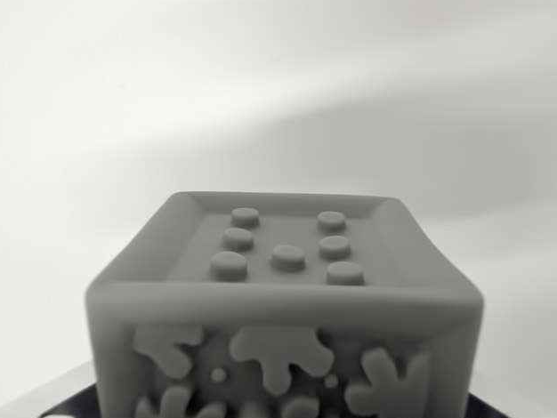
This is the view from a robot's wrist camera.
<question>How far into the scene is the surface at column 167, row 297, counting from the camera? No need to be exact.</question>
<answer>0.07 metres.</answer>
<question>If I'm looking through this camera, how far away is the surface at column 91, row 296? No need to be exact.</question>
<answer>0.07 metres.</answer>
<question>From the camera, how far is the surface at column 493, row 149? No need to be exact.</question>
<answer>0.21 metres.</answer>
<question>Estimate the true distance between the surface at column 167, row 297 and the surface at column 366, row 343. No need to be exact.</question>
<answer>0.03 metres.</answer>
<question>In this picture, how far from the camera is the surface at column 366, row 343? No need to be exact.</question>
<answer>0.07 metres.</answer>
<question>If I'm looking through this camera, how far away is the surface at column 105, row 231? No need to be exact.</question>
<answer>0.23 metres.</answer>
